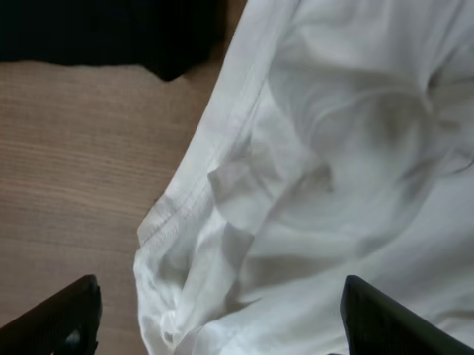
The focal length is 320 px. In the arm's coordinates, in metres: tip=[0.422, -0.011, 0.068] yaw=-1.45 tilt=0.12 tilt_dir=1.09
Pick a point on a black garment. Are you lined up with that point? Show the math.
Black garment: at (156, 34)
Where the gripper would land: (233, 212)
Error right in the image ≈ -0.028 m
Error up in the image ≈ 0.072 m
Image right, in the arm's axes = (cos(yaw), sin(yaw)) = (cos(-1.45), sin(-1.45)) = (0.121, -0.993)
Image up, in the arm's axes = (-sin(yaw), cos(yaw)) = (0.993, 0.121)
Move = error right × image right + error up × image up = -0.028 × (0.121, -0.993) + 0.072 × (0.993, 0.121) = (0.068, 0.037) m
Target = tip + move = (0.422, -0.011) + (0.068, 0.037) = (0.490, 0.026) m
Length of the move = √(0.068² + 0.037²) = 0.077 m
Lined up (within 0.02 m)? 0.077 ≥ 0.02, so no
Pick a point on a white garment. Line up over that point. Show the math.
White garment: at (338, 182)
Where the gripper would land: (233, 212)
Error right in the image ≈ 0.042 m
Error up in the image ≈ 0.017 m
Image right, in the arm's axes = (cos(yaw), sin(yaw)) = (cos(-1.45), sin(-1.45)) = (0.121, -0.993)
Image up, in the arm's axes = (-sin(yaw), cos(yaw)) = (0.993, 0.121)
Move = error right × image right + error up × image up = 0.042 × (0.121, -0.993) + 0.017 × (0.993, 0.121) = (0.022, -0.040) m
Target = tip + move = (0.422, -0.011) + (0.022, -0.040) = (0.444, -0.051) m
Length of the move = √(0.022² + (-0.040)²) = 0.046 m
Lined up before the move (within 0.02 m)? 0.046 ≥ 0.02, so no
